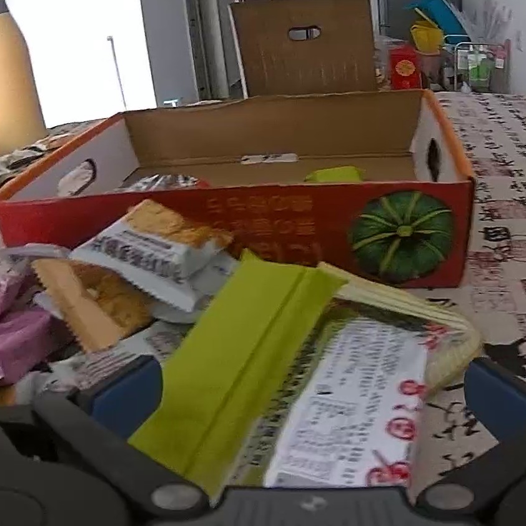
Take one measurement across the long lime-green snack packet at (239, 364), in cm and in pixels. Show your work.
Physical span ≈ 4.0 cm
Opposite edges: (188, 334), (278, 388)
Apparent span = √((278 - 188)² + (388 - 334)²) = 105 px
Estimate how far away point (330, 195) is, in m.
0.244
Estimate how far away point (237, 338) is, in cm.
17.4
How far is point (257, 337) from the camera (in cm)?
17.5
